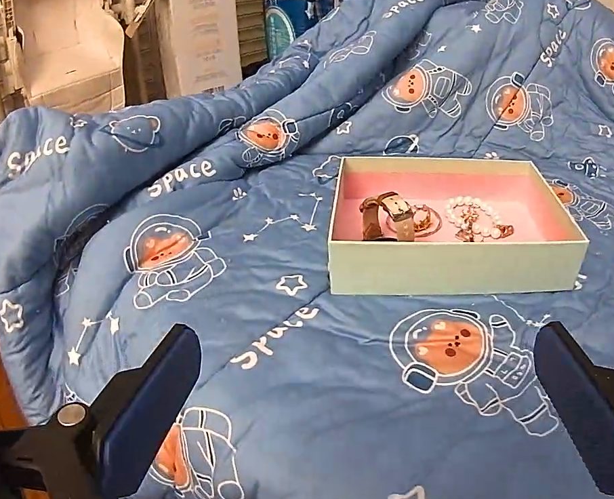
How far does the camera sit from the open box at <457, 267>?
Approx. 283 mm.
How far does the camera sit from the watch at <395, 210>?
Approx. 302 mm.
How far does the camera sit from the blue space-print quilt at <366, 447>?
Approx. 200 mm.
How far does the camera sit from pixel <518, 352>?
Approx. 244 mm.
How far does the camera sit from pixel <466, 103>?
Approx. 486 mm.
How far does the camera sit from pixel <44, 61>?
Approx. 1019 mm.
